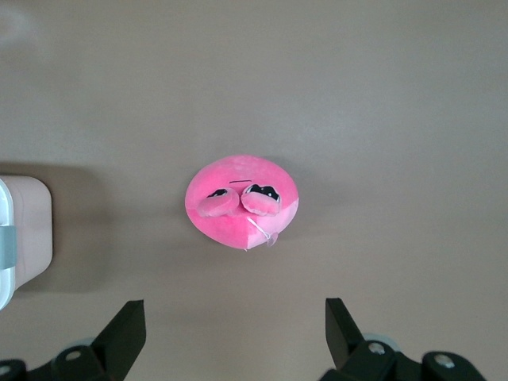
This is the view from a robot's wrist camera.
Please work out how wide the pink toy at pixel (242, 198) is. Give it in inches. 7 inches
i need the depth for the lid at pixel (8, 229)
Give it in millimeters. 459 millimeters
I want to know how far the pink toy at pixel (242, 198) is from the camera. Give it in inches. 17 inches
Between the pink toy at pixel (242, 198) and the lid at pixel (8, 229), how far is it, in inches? 14 inches
